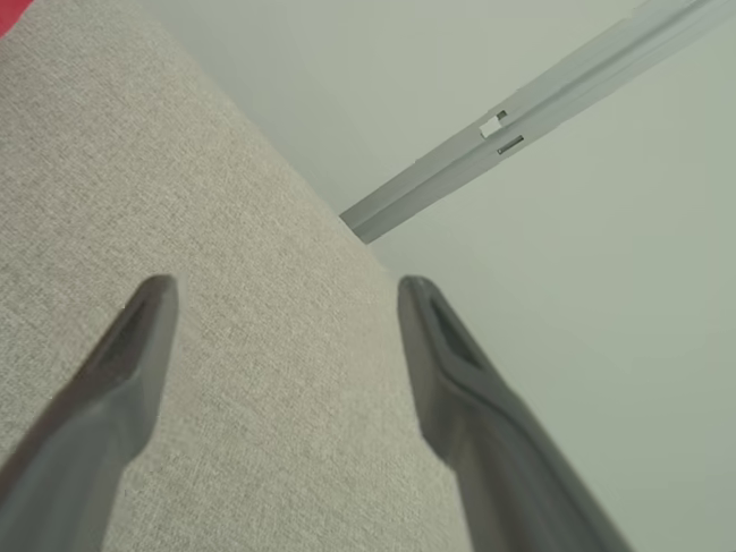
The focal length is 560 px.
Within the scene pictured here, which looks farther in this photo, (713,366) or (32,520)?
(713,366)

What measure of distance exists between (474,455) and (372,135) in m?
0.685

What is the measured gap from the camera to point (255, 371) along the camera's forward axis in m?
0.254

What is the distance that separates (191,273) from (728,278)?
828 millimetres

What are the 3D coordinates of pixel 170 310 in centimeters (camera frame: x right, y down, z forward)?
(-3.4, 0.6, 9.5)

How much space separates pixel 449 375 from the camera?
0.273 ft

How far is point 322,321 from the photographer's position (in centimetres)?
33.0

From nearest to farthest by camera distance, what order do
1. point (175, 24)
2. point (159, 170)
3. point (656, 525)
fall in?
point (159, 170) → point (175, 24) → point (656, 525)

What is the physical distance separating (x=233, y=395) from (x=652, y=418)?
3.113 ft

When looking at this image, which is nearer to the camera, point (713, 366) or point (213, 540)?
point (213, 540)

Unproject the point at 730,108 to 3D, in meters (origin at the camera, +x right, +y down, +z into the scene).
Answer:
(0.421, -0.197, 0.708)

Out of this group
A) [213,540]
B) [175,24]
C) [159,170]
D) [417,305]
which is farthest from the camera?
[175,24]

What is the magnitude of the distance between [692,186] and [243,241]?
0.673 meters

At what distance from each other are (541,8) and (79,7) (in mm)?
515

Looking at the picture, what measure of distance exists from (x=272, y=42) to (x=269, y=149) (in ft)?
1.010

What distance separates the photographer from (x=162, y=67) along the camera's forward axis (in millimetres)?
337

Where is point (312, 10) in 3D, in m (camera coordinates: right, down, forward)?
(-0.062, -0.313, 0.641)

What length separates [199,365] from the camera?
226 millimetres

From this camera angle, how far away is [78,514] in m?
0.062

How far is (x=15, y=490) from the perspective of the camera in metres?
0.058

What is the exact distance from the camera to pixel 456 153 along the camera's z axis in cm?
74.5

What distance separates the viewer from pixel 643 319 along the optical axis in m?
0.892

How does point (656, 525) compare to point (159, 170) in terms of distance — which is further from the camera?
point (656, 525)
